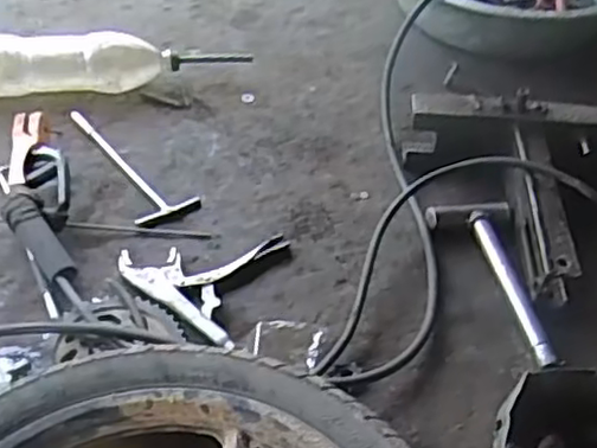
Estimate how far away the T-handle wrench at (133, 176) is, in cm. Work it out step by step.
Edges: (70, 112), (201, 206)
Actual size across the view ≈ 22.4 cm
Size in the image = √((201 − 70)² + (206 − 112)²) = 161 px
Focal length ≈ 770 px
Distance = focal length × actual size / size in the image = 770 × 22.4 / 161 = 107.1 cm
